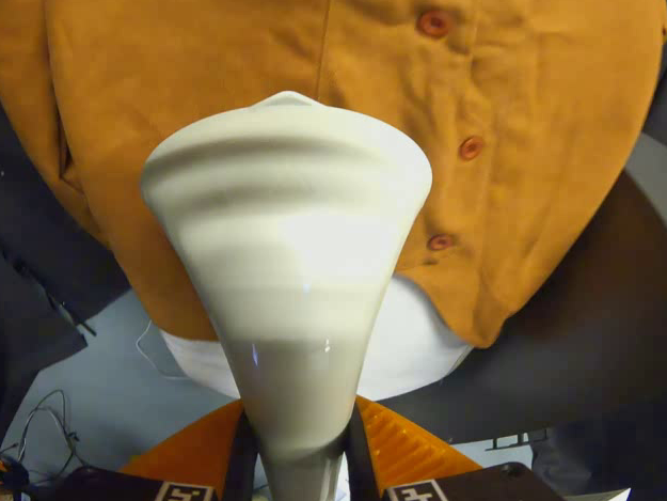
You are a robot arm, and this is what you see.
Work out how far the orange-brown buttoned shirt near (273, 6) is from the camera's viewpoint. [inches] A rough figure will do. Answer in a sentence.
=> I'd say 5 in.
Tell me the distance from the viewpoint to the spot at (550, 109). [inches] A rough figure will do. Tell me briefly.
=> Depth: 7 in.
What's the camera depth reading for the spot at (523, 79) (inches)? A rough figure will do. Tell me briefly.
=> Approximately 6 in.
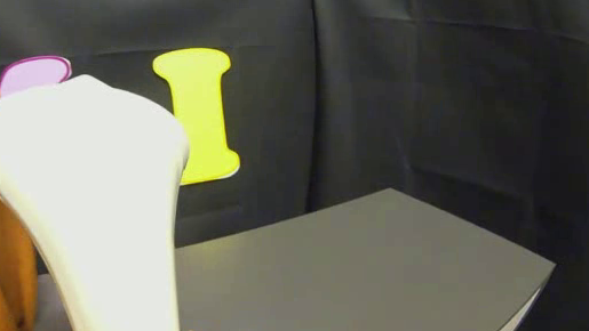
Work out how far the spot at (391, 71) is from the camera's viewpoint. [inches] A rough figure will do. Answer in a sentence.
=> I'd say 35 in.
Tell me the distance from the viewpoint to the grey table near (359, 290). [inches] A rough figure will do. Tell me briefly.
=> Depth: 13 in.
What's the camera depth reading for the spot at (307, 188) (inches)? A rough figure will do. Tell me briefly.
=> Approximately 42 in.
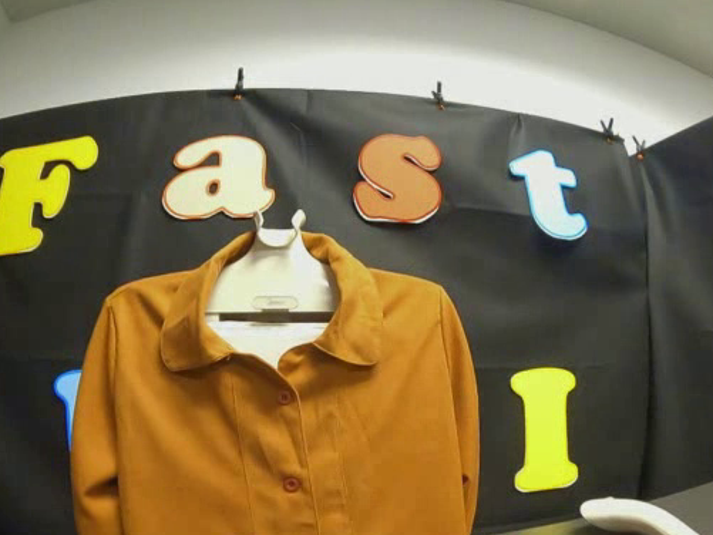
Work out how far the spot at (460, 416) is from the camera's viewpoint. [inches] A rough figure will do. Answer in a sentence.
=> I'd say 18 in.
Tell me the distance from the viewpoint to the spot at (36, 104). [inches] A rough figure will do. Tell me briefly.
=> Depth: 39 in.
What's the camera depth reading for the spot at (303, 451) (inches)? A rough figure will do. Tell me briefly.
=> Approximately 16 in.
